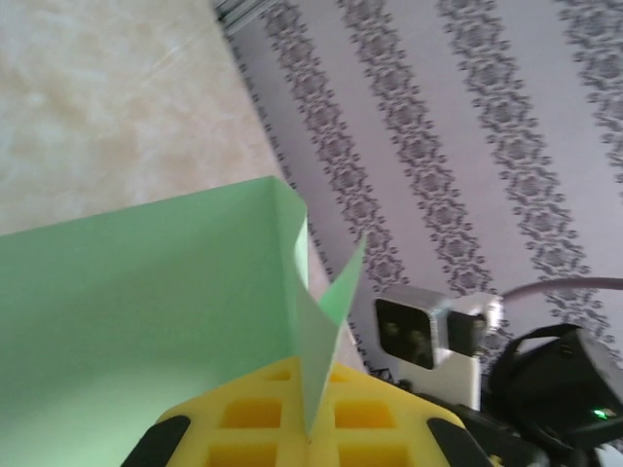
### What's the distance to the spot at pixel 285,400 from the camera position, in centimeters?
Its depth is about 6.9 centimeters.

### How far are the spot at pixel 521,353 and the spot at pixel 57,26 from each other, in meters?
About 0.462 meters, straight-line.

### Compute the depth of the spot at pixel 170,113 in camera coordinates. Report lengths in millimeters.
It's roughly 441 millimeters from the lens.

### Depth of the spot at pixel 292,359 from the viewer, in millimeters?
Roughly 86 millimeters.

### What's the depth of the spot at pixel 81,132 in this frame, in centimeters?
Somewhere near 33.0 centimeters.

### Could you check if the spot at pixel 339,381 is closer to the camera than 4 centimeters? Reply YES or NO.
NO

